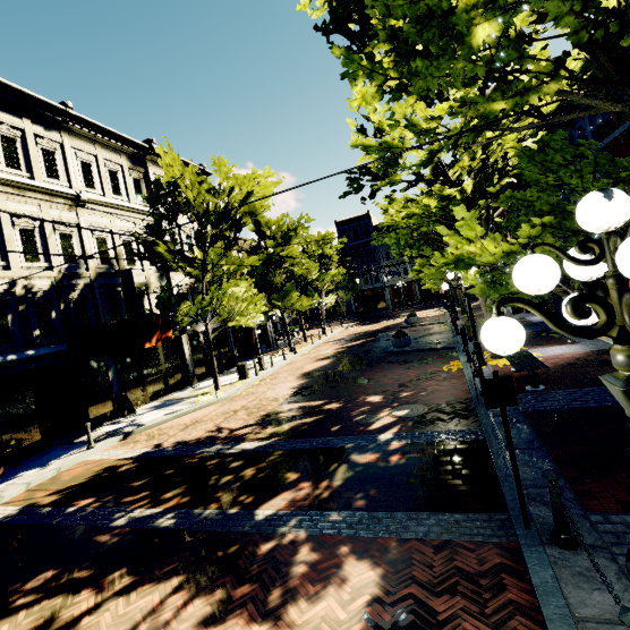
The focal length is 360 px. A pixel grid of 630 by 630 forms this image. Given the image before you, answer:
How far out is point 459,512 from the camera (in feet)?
18.5

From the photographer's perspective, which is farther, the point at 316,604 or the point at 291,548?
the point at 291,548

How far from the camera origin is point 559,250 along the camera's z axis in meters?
2.21

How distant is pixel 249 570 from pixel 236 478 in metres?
3.08

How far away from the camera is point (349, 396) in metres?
13.0

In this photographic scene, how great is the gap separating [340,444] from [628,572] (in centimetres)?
561

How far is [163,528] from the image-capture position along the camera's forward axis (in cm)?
669

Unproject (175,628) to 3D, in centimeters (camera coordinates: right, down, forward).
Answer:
(-170, 380, 445)

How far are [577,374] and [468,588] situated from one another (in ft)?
27.1

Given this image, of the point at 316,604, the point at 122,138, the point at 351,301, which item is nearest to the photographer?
the point at 316,604

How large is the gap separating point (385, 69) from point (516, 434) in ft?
22.8

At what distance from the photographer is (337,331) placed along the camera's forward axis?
1395 inches

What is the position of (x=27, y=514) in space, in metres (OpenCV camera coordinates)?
(-6.72, 4.67, 8.32)

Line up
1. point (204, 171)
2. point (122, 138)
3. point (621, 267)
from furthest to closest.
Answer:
point (204, 171) > point (122, 138) > point (621, 267)

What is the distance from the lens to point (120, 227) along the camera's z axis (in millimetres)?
18062

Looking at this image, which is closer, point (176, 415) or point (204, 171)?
point (176, 415)

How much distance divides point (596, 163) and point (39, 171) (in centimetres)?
1840

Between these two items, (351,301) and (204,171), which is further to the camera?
(351,301)

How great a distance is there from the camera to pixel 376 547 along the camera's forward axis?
17.1 ft

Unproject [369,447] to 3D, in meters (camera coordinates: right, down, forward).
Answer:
(1.24, 3.02, 8.50)

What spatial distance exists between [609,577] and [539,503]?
4.37ft

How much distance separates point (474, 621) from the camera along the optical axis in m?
3.90

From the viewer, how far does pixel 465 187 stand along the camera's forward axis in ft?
36.4
